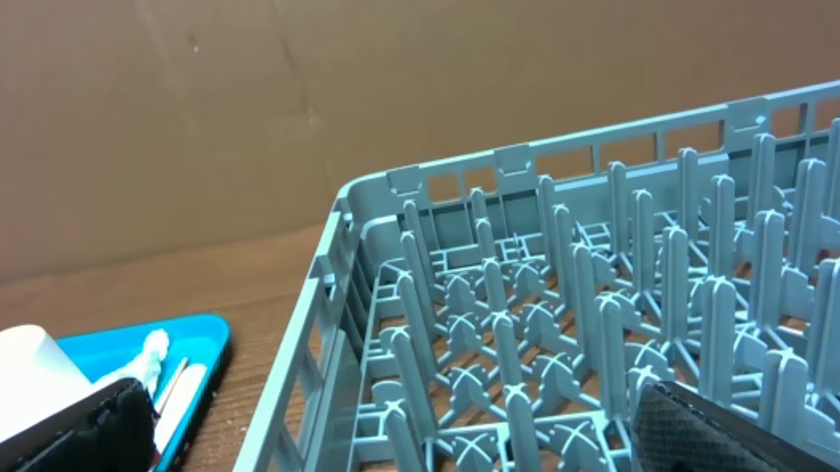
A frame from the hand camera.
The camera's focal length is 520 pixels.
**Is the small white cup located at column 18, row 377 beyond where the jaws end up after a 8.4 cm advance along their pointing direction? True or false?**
true

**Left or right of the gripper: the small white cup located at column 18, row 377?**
left

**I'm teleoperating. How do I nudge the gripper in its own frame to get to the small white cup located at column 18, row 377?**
left 26.1 cm, down 17.6 cm, forward 20.3 cm

